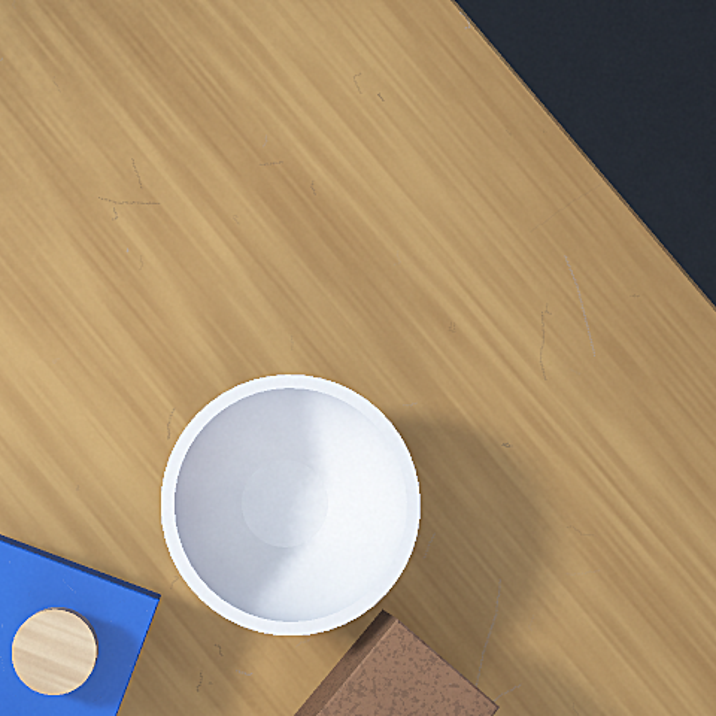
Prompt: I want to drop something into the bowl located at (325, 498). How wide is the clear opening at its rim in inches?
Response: 3.3 inches.

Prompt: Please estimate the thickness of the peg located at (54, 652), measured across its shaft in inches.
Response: 1.2 inches.

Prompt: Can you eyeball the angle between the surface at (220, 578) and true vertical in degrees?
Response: 30°.

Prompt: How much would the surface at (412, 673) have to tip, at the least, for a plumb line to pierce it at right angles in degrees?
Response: 0°.

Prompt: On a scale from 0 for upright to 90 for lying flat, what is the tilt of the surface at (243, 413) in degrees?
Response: 30°.

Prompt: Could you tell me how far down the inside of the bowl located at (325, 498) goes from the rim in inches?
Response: 1.4 inches.

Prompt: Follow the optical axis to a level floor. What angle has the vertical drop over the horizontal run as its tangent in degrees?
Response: 82°.

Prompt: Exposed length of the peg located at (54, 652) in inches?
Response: 0.5 inches.

